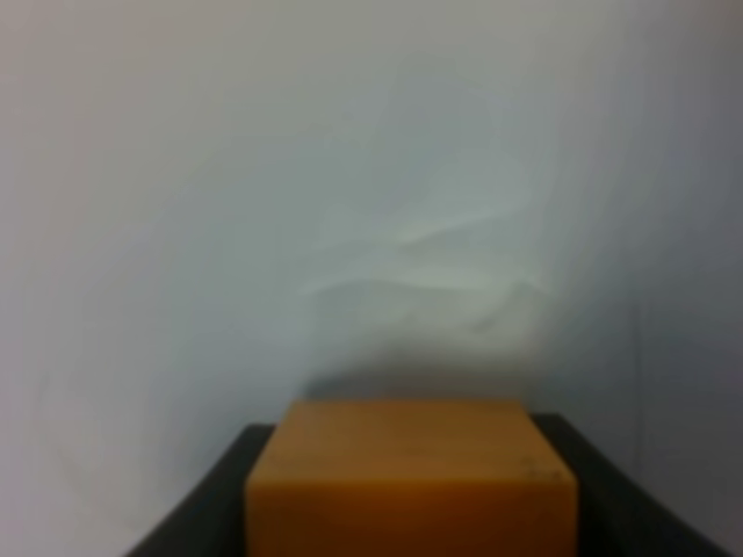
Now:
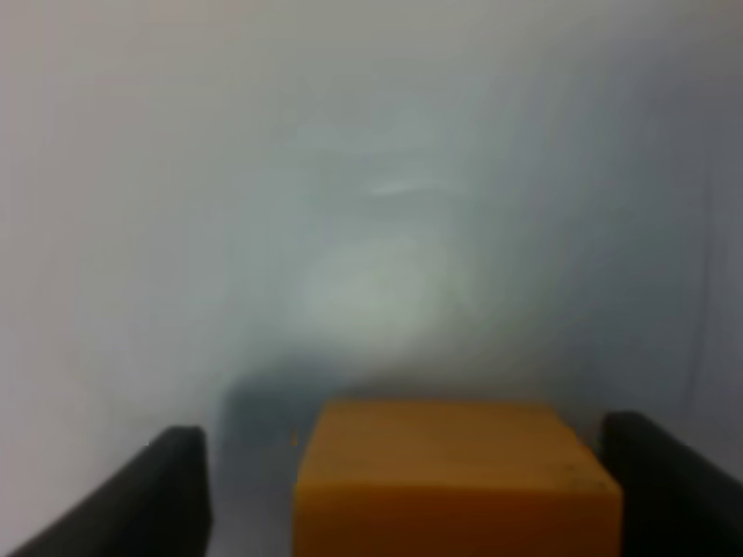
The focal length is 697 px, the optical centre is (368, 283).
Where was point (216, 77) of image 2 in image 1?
[183, 228]
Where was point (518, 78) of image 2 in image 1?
[438, 198]
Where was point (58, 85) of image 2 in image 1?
[57, 250]
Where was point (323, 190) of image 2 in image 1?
[284, 316]
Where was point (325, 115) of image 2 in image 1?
[277, 250]
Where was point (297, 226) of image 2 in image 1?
[266, 350]
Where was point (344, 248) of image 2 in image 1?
[309, 366]
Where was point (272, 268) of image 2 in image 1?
[250, 390]
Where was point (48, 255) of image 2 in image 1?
[65, 397]
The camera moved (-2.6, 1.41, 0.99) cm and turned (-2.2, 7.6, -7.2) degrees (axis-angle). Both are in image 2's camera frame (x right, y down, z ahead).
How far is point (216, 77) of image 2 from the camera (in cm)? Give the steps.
Match in image 1: (183, 228)
Lens distortion: small
Without the rotation = (183, 228) rotated by (2.2, -7.6, 7.2) degrees = (90, 168)
Disparity in x = 90 − 216 = -126 px
Pixels from centre = 90 − 368 = -278 px
Depth = (focal length × move right − pixels from centre × move ahead) ÷ disparity = (697 × (-2.6) − (-278) × 0.99) ÷ (-126) = (-1812.2 − (-275.22)) ÷ (-126) = -1536.98 ÷ (-126) = 12.2 cm
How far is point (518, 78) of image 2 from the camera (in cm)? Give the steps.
Match in image 1: (438, 198)
Lens distortion: small
Without the rotation = (438, 198) rotated by (2.2, -7.6, 7.2) degrees = (357, 175)
Disparity in x = 357 − 518 = -161 px
Pixels from centre = 357 − 368 = -11 px
Depth = (focal length × move right − pixels from centre × move ahead) ÷ disparity = (697 × (-2.6) − (-11) × 0.99) ÷ (-161) = (-1812.2 − (-10.89)) ÷ (-161) = -1801.31 ÷ (-161) = 11.2 cm
